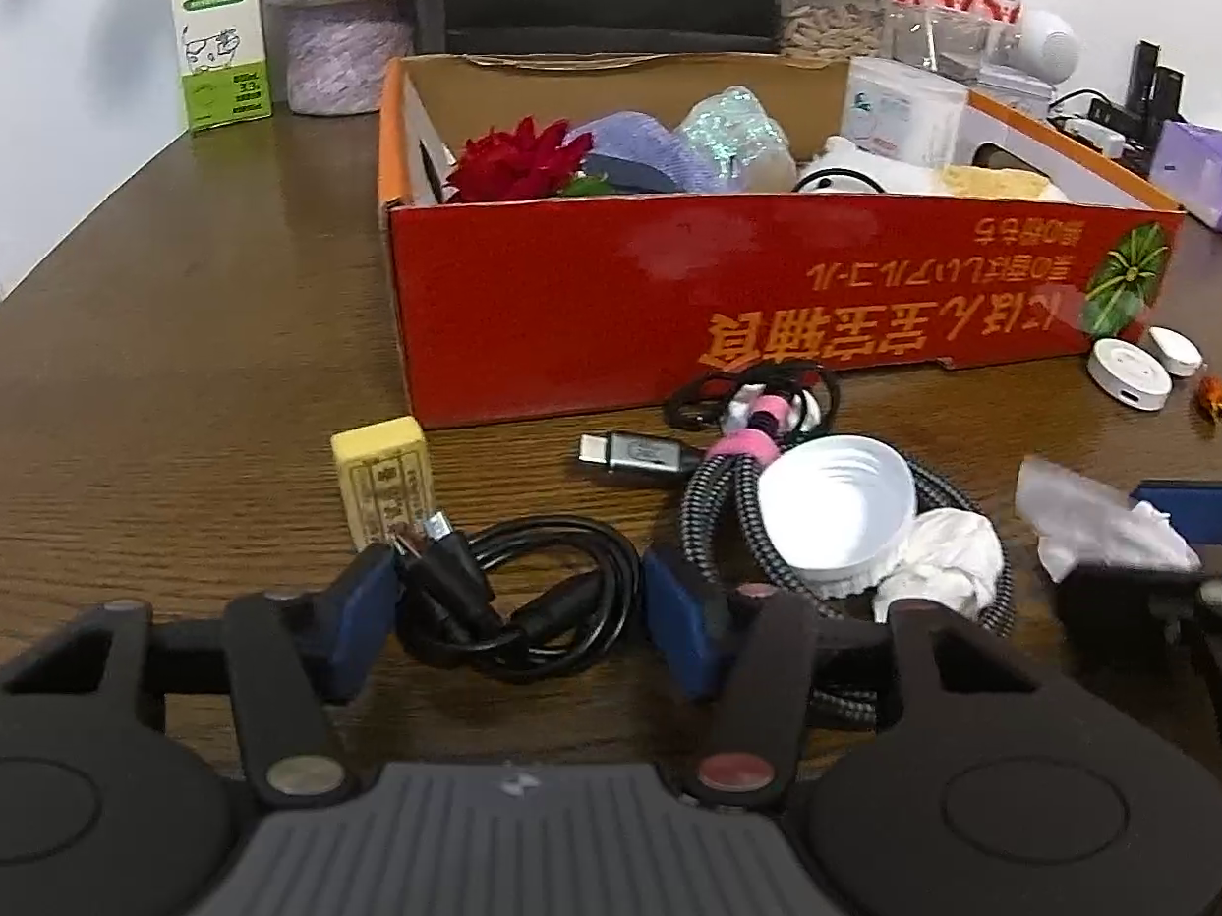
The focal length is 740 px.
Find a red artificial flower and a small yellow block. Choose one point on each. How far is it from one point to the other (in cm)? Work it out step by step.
Red artificial flower: pixel (520, 160), depth ≈ 23.8 cm
Small yellow block: pixel (387, 480), depth ≈ 16.7 cm
Difference in the image plane ≈ 10.1 cm
Depth difference = 23.8 - 16.7 = 7.1 cm
Distance = √(difference in the image plane² + depth difference²) = √(10.1² + 7.1²) = 12.3 cm
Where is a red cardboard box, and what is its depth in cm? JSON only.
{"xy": [727, 303], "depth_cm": 20.4}
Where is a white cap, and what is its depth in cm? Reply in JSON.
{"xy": [840, 504], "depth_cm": 15.7}
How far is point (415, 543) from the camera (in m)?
0.144
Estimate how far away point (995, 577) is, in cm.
13.8
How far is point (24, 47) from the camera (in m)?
0.573
